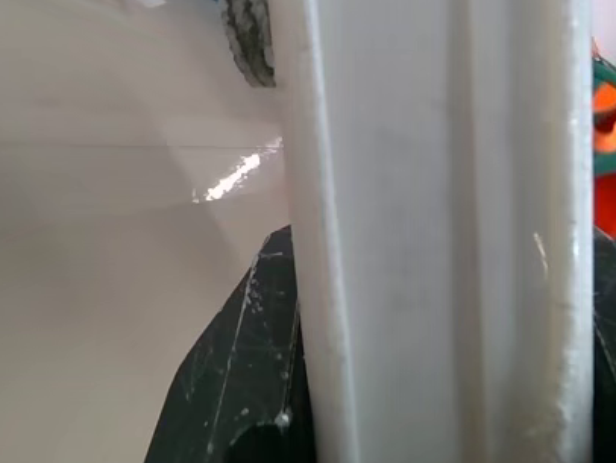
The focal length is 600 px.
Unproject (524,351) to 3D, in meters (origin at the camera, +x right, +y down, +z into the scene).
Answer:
(0.020, 0.011, 0.056)

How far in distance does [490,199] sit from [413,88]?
13 millimetres

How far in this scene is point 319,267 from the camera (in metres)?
0.059

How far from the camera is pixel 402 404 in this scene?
5.9 cm

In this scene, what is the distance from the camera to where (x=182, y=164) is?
378 mm

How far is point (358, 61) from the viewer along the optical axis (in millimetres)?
58

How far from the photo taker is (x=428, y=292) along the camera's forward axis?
5.8 centimetres

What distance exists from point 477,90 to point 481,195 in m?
0.010

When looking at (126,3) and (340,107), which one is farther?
(126,3)

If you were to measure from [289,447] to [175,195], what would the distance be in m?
0.308

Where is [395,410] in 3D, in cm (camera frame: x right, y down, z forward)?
(0.9, 1.7, 5.9)

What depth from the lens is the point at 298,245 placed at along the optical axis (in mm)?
61

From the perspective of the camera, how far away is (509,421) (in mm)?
57

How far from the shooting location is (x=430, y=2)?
0.187 ft

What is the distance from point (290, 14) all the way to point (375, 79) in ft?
0.036

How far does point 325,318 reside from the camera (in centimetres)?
5.9

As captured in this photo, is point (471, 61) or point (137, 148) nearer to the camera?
point (471, 61)

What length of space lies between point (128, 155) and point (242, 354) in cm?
29.7

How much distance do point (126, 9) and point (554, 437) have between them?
17.43 inches

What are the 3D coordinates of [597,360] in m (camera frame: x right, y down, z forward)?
(0.029, 0.013, 0.059)
